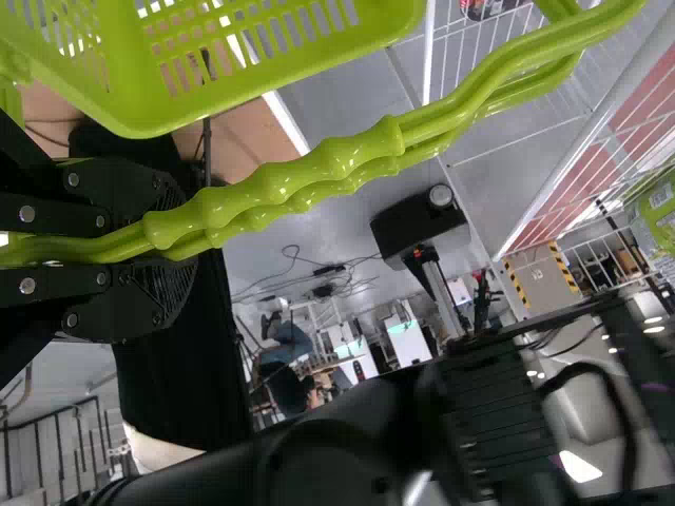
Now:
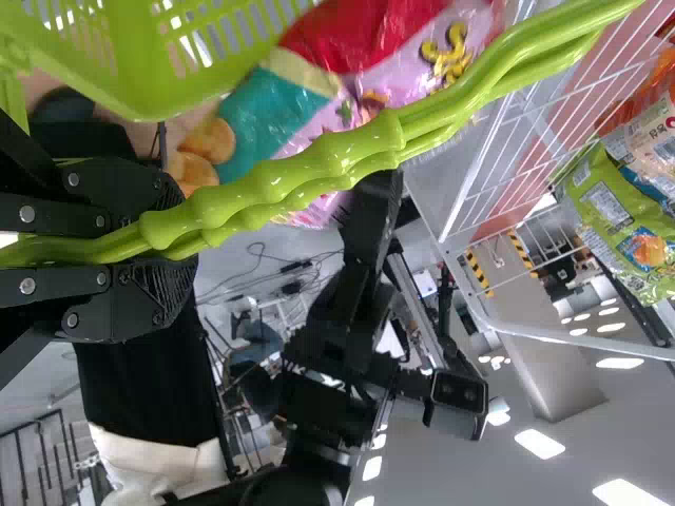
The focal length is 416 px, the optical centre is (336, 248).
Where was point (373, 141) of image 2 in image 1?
moved
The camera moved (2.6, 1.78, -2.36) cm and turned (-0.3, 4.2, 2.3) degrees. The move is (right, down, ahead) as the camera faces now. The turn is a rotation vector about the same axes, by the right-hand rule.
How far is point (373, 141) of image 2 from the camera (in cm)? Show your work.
Same point in image 1: it moved, so can't triangulate
Estimated depth ≈ 13.1 cm
